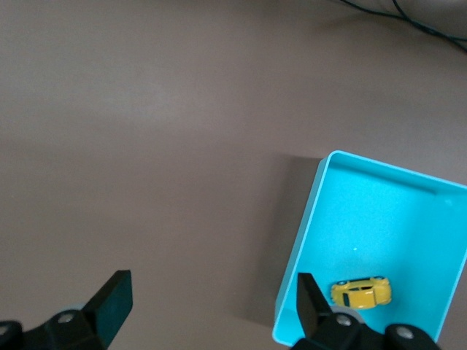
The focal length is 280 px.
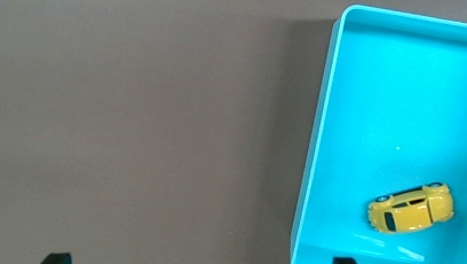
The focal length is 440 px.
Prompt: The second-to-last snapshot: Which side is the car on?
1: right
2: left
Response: 1

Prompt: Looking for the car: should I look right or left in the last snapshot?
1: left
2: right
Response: 2

